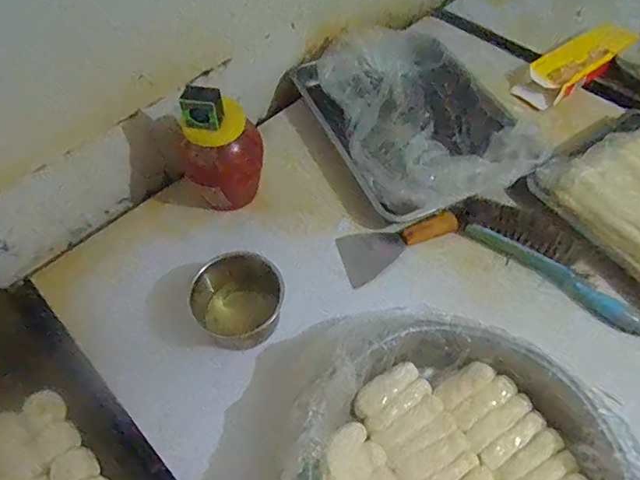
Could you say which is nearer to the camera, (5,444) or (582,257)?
(5,444)

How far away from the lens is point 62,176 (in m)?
0.778

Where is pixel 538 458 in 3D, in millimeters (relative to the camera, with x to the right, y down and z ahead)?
(267, 267, 584)

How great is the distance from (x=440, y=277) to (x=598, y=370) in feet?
0.847

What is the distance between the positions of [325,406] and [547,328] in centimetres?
38.9

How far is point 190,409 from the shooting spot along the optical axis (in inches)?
25.85

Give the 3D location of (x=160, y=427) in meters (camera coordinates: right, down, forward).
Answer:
(-0.217, 0.255, 0.649)

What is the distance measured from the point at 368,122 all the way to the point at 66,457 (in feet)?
2.523

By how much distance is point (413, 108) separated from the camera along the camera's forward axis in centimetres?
99.6

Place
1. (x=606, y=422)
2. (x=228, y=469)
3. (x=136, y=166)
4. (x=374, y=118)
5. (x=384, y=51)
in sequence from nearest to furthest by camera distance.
(x=606, y=422)
(x=228, y=469)
(x=136, y=166)
(x=374, y=118)
(x=384, y=51)

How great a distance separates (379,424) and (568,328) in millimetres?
345

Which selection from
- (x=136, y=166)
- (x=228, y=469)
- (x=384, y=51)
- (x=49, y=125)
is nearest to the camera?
(x=228, y=469)

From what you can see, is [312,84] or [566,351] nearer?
[566,351]

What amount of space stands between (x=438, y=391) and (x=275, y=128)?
0.600 metres

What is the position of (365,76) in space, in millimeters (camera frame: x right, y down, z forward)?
(101, -362, 1031)

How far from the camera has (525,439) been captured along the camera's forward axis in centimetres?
60.3

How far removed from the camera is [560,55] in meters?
1.037

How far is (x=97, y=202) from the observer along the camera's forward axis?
0.866 meters

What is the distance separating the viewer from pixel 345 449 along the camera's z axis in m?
0.582

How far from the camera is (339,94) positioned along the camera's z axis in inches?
39.41

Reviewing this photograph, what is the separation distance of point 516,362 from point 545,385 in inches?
1.58

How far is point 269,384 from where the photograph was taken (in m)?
0.656

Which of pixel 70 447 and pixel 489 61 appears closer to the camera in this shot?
pixel 70 447
